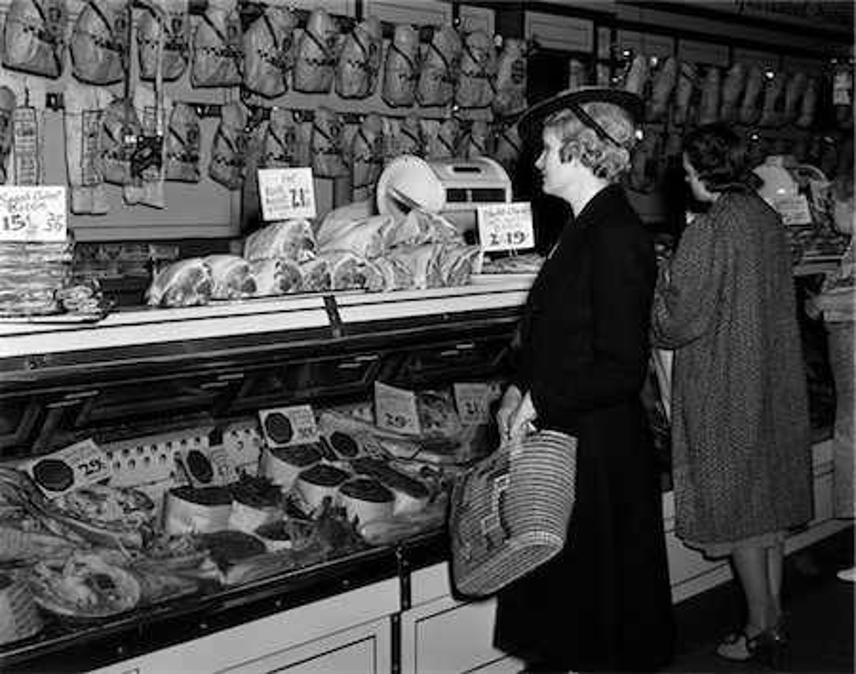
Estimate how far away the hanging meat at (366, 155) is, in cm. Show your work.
Edges: (367, 114), (366, 187)
True size ≈ 30.2 cm
Apparent size = √((367 − 366)² + (187 − 114)²) = 73 px
Focal length ≈ 1310 px
Depth = focal length × true size ÷ apparent size = 1310 × 30.2 ÷ 73 = 541.9 cm
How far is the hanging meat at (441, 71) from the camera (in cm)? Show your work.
Edges: (446, 26), (433, 106)
True size ≈ 34.5 cm
Apparent size = √((446 − 433)² + (106 − 26)²) = 81 px
Depth = focal length × true size ÷ apparent size = 1310 × 34.5 ÷ 81 = 558.0 cm
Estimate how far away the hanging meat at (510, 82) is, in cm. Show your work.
Edges: (510, 39), (509, 117)
True size ≈ 35.2 cm
Apparent size = √((510 − 509)² + (117 − 39)²) = 78 px
Depth = focal length × true size ÷ apparent size = 1310 × 35.2 ÷ 78 = 591.2 cm
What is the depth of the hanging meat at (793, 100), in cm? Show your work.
Edges: (799, 71), (787, 122)
True size ≈ 33.2 cm
Apparent size = √((799 − 787)² + (122 − 71)²) = 52 px
Depth = focal length × true size ÷ apparent size = 1310 × 33.2 ÷ 52 = 836.4 cm
